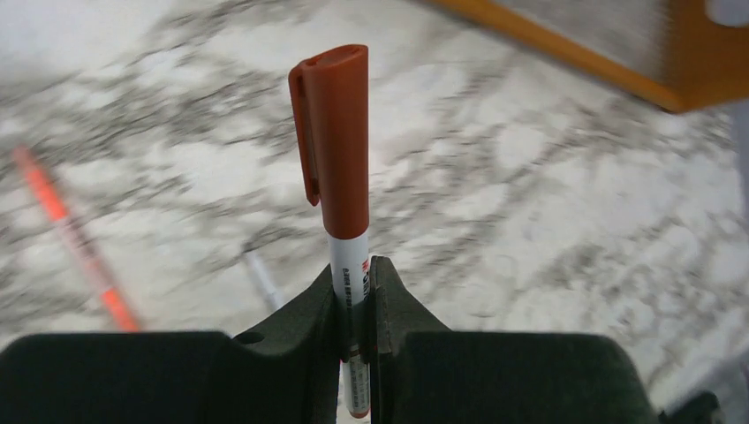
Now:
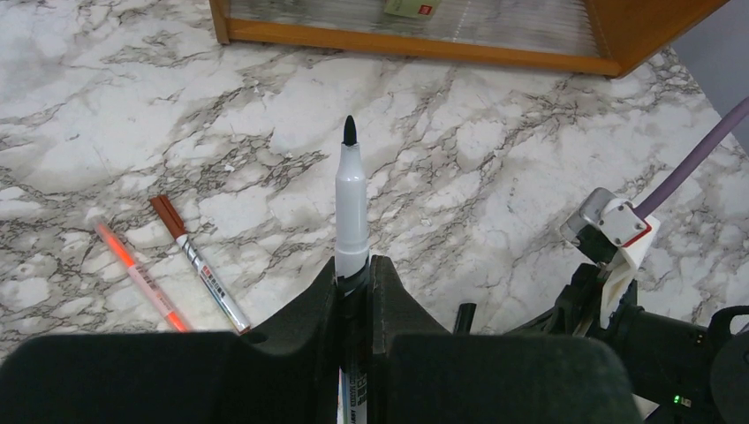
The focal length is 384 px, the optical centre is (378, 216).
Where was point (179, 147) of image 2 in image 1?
[155, 62]
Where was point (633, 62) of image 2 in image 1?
[694, 101]
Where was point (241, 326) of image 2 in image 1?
[198, 320]
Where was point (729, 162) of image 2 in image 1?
[732, 230]
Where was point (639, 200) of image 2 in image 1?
[647, 252]
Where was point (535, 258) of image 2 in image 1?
[536, 294]
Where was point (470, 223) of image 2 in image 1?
[485, 243]
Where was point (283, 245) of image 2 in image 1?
[270, 227]
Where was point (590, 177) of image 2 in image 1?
[611, 216]
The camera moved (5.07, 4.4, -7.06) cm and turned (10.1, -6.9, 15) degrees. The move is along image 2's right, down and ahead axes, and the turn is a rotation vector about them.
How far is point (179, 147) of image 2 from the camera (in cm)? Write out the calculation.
Match in image 1: (155, 62)
Lens distortion: small
Without the rotation = (155, 62) rotated by (-10.1, 6.9, -15) degrees = (200, 192)
Shift in y = 192 - 147 = 45 px
Pixels from centre = 192 - 216 = -24 px
Depth = (focal length * move down - pixels from centre * move ahead) / shift = (384 * 4.4 - (-24) * (-7.06)) / 45 = (1689.6 - 169.44) / 45 = 1520.16 / 45 = 33.8 cm
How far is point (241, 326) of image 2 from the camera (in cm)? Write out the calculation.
Match in image 1: (198, 320)
Lens distortion: small
Without the rotation = (198, 320) rotated by (-10.1, 6.9, -15) degrees = (282, 430)
Shift in y = 430 - 326 = 104 px
Pixels from centre = 430 - 216 = 214 px
Depth = (focal length * move down - pixels from centre * move ahead) / shift = (384 * 4.4 - 214 * (-7.06)) / 104 = (1689.6 - (-1510.84)) / 104 = 3200.44 / 104 = 30.8 cm
